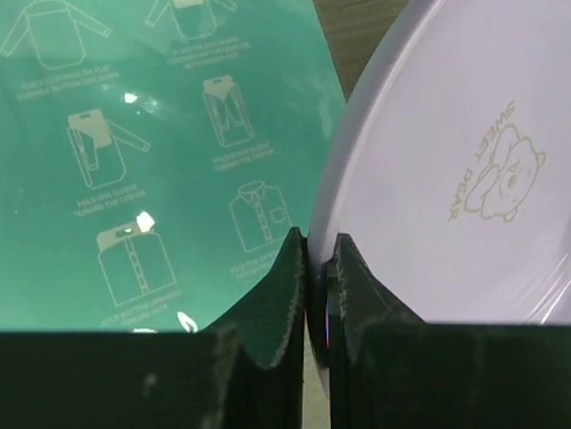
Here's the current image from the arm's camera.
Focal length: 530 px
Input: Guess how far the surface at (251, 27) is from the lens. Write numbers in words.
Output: three hundred forty-nine millimetres
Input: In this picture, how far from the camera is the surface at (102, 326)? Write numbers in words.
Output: three hundred twenty millimetres
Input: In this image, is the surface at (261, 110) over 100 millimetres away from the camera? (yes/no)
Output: yes
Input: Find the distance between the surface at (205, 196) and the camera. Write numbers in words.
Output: three hundred thirty-nine millimetres
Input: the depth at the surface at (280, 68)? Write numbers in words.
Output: three hundred fifty-five millimetres
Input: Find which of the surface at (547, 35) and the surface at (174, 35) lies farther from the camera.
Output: the surface at (174, 35)
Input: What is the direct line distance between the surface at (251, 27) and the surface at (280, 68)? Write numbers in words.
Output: thirty-two millimetres
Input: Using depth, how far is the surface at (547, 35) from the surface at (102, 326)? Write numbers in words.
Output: two hundred seventy-four millimetres
